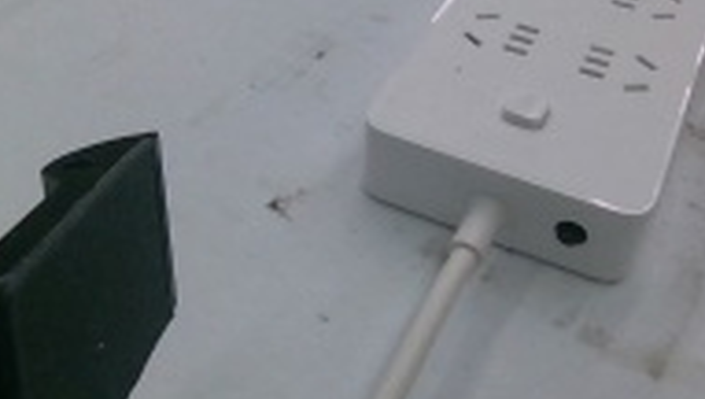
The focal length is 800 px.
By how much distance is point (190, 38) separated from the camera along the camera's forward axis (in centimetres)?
31.0

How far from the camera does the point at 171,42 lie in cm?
30.9

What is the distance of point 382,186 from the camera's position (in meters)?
0.242

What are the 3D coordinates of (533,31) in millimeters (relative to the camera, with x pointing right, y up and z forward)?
(61, 57, 266)

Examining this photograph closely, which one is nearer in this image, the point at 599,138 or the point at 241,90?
the point at 599,138

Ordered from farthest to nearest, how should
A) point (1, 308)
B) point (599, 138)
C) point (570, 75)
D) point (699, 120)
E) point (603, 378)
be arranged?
point (699, 120)
point (570, 75)
point (599, 138)
point (603, 378)
point (1, 308)

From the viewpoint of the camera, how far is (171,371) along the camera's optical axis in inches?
8.27

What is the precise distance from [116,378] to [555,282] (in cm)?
16.2

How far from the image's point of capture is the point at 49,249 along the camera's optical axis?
7.7cm

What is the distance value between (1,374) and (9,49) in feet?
0.868

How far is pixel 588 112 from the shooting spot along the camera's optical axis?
0.774 ft

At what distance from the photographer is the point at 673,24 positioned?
27.1cm

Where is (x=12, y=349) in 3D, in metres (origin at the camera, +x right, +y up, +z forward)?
(-0.029, -0.013, 0.071)

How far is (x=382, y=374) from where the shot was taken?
0.209m

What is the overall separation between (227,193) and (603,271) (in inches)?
4.56

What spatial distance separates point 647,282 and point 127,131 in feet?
0.572

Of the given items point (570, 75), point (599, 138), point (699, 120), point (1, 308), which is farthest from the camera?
point (699, 120)

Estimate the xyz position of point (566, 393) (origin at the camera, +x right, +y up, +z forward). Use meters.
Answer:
(0.055, -0.050, 0.204)

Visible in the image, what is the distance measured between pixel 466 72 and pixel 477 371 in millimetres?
94

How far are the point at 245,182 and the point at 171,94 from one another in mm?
54

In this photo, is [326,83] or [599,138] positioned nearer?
[599,138]

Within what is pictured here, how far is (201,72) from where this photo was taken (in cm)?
29.7

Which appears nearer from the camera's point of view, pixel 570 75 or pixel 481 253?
pixel 481 253
